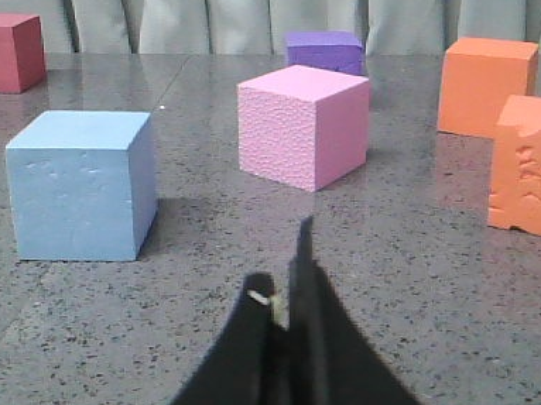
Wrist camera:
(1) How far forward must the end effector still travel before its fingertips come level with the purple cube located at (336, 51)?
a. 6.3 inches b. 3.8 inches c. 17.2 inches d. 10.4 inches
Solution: c
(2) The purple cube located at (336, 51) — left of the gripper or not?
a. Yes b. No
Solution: b
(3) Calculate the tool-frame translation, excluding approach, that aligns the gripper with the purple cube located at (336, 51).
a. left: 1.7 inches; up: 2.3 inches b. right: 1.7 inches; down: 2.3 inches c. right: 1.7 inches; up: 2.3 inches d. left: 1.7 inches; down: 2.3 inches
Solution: b
